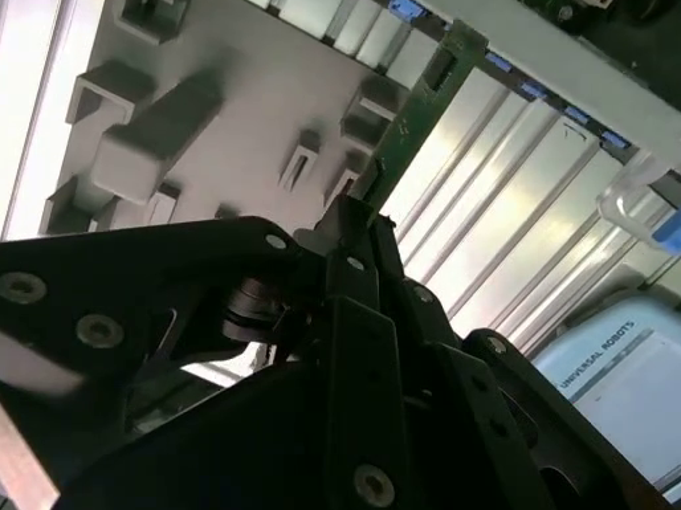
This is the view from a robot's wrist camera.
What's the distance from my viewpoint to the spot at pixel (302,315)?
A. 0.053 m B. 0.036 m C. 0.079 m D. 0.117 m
D
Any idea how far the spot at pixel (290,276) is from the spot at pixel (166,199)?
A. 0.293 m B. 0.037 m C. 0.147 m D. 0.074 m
A
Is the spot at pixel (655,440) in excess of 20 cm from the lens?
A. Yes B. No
A
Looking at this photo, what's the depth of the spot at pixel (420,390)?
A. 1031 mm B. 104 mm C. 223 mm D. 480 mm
B
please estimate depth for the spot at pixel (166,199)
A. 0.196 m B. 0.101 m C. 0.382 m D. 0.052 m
C
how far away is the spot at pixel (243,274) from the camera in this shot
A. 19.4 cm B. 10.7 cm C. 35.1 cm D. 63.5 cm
B
